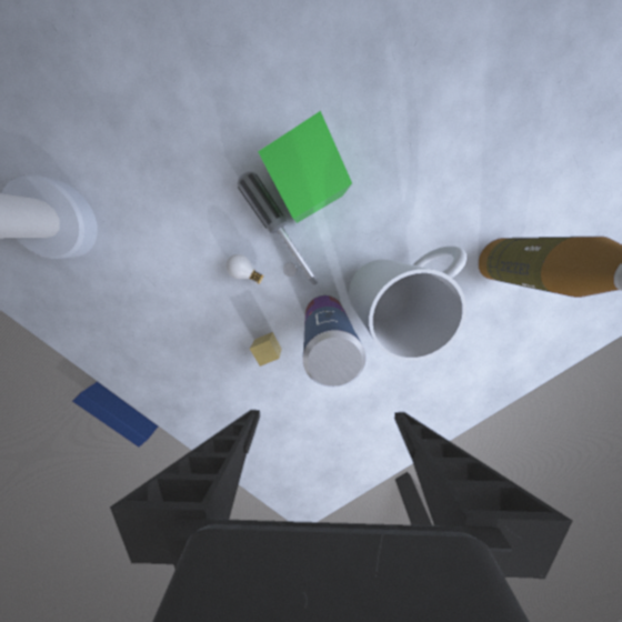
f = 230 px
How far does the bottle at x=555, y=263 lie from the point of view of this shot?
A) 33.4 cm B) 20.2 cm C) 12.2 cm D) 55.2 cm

B

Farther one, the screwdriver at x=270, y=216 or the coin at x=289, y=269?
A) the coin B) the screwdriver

A

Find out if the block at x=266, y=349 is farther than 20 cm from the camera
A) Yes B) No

A

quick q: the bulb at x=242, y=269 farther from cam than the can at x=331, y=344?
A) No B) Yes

B

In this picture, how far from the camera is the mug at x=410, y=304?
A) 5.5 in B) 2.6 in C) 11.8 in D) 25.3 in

C

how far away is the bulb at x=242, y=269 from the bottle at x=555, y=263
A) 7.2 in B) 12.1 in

B

